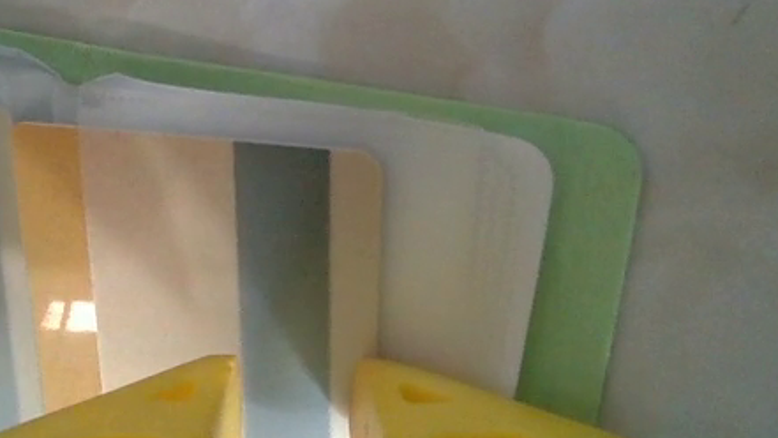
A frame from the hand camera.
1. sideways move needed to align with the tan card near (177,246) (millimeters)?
18 millimeters to the left
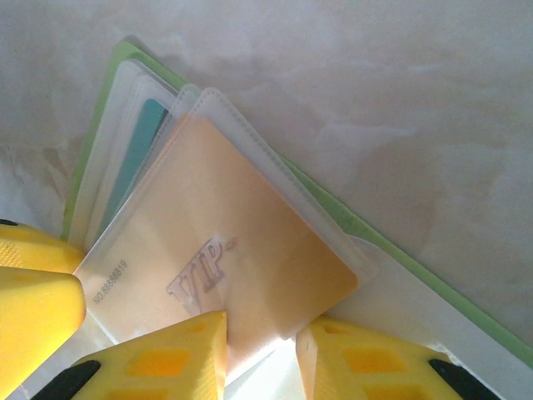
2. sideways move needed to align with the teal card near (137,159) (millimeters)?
42 millimeters to the left
